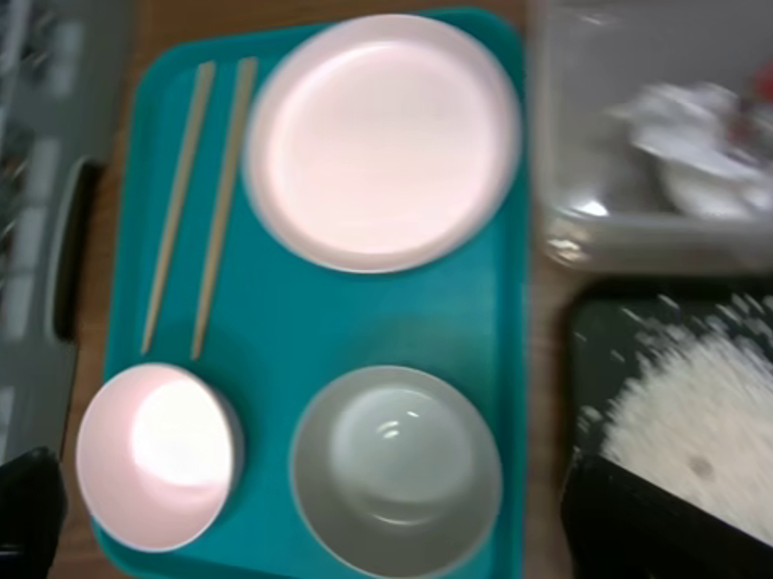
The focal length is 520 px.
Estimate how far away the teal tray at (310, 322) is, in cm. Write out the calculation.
Real size ≈ 29.9 cm
Opposite edges: (113, 300), (524, 303)
Size in the image = √((524 − 113)² + (303 − 300)²) = 411 px
Depth = focal length × real size ÷ size in the image = 520 × 29.9 ÷ 411 = 37.8 cm
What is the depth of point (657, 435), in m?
0.299
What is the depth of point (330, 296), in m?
0.371
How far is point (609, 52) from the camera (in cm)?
33.5
